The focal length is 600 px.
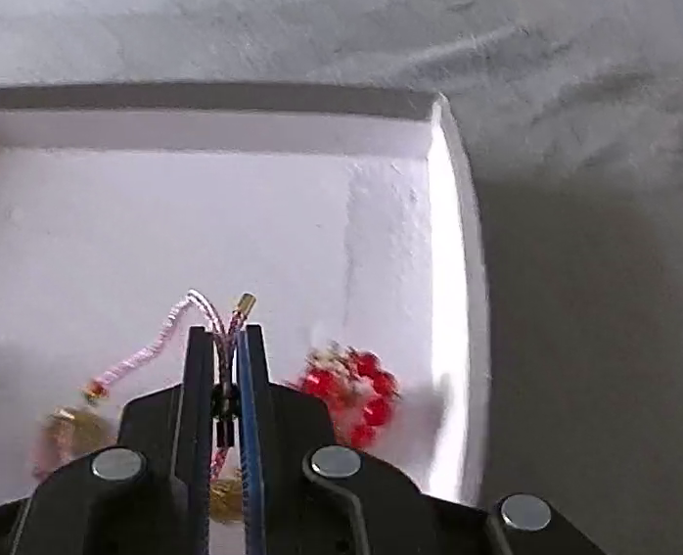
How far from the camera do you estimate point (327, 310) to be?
0.687ft

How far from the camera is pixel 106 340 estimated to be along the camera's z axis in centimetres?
20.0

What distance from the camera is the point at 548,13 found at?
370 mm

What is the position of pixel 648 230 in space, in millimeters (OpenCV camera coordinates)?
(137, -16, 241)

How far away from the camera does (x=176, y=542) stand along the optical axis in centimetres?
7.0

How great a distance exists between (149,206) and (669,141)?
26.5 cm

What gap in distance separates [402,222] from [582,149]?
11.2 centimetres

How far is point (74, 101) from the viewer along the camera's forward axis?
0.808 feet

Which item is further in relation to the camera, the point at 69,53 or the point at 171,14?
the point at 171,14

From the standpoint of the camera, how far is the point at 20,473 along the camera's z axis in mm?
165

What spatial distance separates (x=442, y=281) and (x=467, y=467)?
0.08m

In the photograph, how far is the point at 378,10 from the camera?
0.36 m

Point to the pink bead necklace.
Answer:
[163,344]

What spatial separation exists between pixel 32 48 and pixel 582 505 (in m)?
0.40

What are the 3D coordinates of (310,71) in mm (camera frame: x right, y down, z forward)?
(-15, -113, 319)

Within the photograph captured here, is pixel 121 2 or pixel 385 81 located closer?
pixel 385 81

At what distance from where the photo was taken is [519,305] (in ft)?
0.71

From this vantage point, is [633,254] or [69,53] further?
[69,53]
